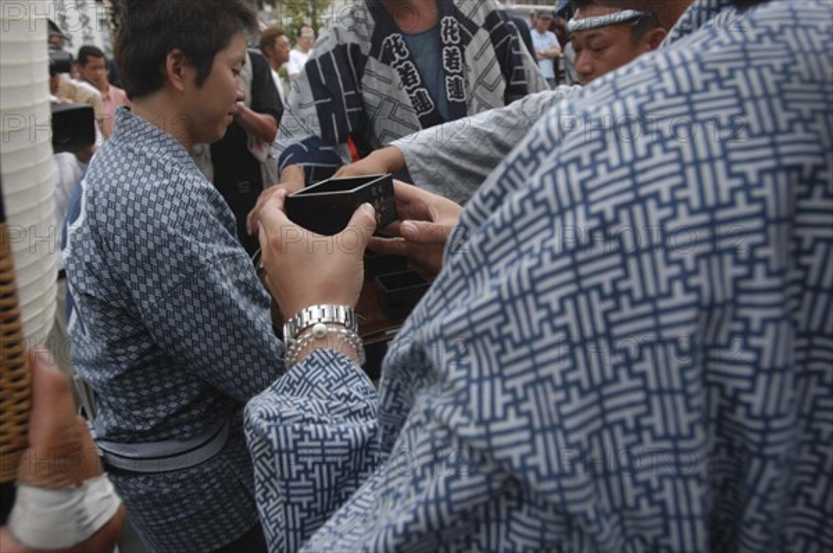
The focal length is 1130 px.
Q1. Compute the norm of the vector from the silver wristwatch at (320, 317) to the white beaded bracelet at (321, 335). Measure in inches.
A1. 0.7

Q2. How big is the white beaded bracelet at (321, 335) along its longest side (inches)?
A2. 2.3

